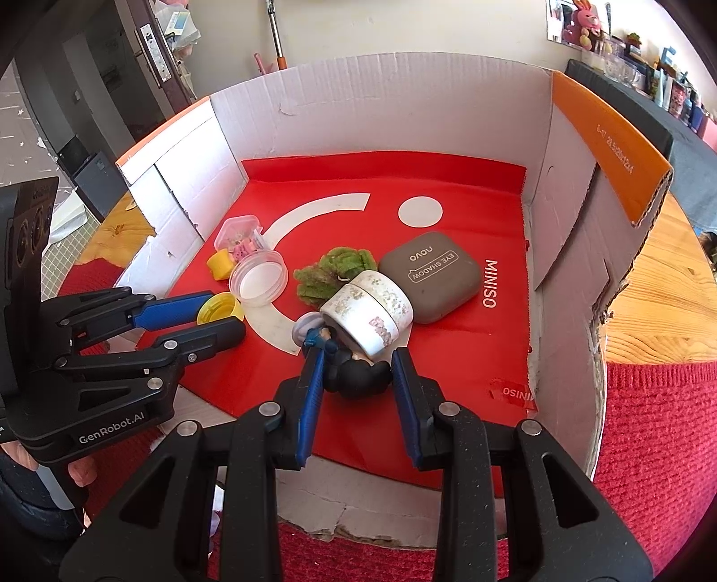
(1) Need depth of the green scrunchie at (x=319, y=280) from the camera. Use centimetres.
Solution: 14.3 centimetres
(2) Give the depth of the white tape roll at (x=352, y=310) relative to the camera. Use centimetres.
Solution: 11.6 centimetres
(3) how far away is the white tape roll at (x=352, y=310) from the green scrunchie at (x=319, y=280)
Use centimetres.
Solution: 3.5 centimetres
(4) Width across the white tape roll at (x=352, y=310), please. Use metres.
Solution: 0.019 metres
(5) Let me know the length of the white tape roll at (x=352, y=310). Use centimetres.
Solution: 3.3 centimetres
